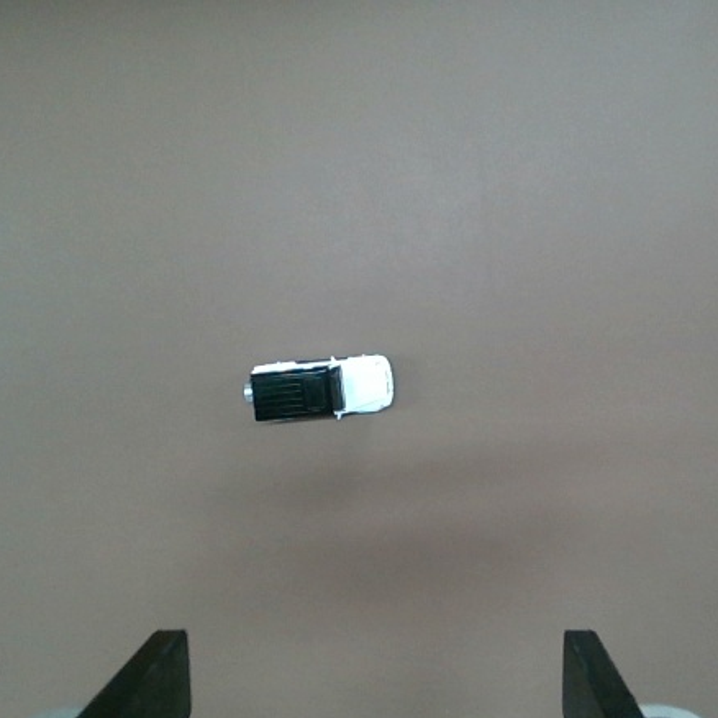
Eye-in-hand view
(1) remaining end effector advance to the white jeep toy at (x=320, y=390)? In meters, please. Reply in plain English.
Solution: The approach depth from the fingertips to the white jeep toy at (x=320, y=390) is about 0.399 m.
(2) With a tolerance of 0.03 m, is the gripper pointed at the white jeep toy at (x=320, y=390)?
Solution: No
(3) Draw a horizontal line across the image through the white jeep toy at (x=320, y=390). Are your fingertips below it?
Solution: Yes.
